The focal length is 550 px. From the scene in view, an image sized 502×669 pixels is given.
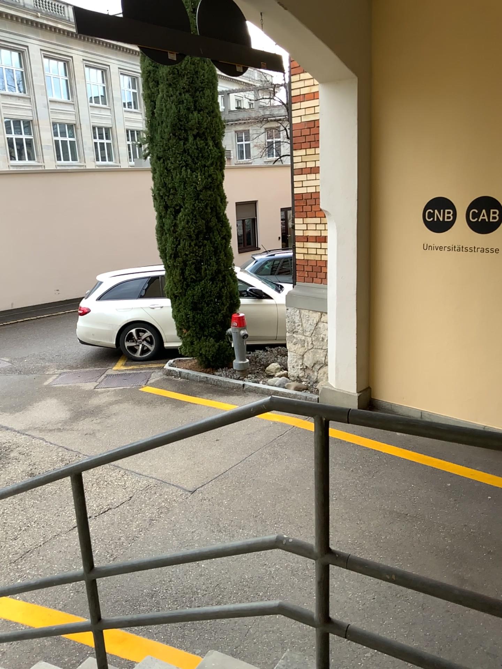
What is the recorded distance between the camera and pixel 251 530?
13.1ft

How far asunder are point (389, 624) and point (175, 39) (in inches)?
155

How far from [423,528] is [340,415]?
9.56 feet

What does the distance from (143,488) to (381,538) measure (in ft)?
6.55

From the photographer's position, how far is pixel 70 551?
395 centimetres

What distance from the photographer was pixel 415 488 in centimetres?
444

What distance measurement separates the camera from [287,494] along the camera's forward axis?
175 inches

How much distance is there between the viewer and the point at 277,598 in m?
3.21

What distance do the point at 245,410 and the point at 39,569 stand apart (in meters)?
2.83

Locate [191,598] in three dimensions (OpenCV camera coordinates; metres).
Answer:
(-0.35, 1.62, 3.31)

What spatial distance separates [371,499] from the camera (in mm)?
4328

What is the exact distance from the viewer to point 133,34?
3.50 m

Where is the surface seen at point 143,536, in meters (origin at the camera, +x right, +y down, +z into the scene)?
(-0.76, 1.50, 3.99)

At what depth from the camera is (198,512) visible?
4.27 meters

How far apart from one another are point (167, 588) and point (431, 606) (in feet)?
5.19

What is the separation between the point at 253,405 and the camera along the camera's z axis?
5.42 ft

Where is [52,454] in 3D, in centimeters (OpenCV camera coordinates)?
(-168, 109, 472)
